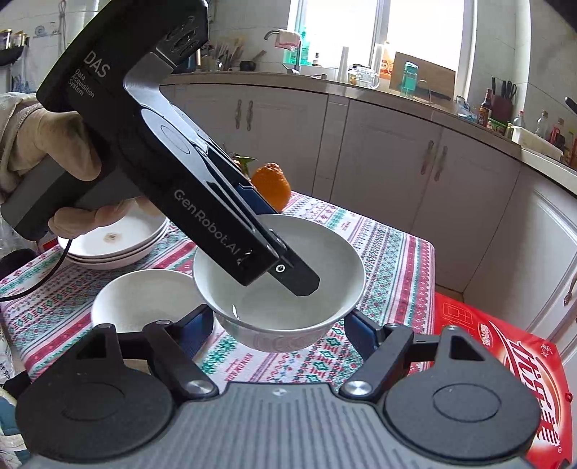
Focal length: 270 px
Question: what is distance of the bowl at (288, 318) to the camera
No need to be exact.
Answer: 17 cm.

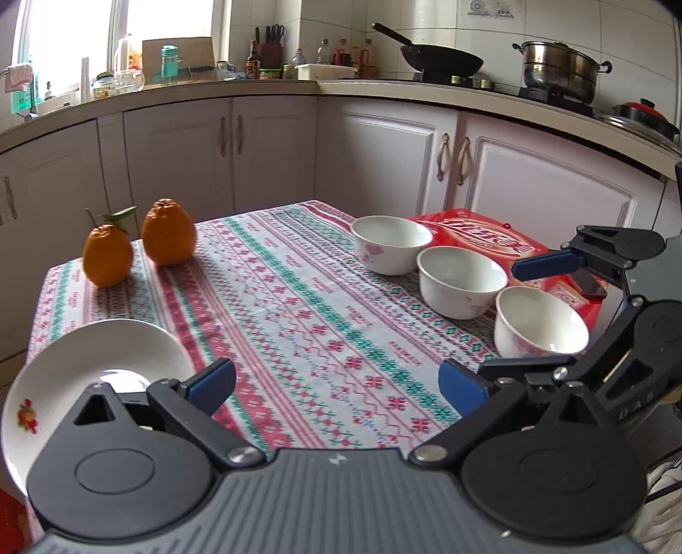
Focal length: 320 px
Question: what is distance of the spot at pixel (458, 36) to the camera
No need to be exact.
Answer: 101 cm.

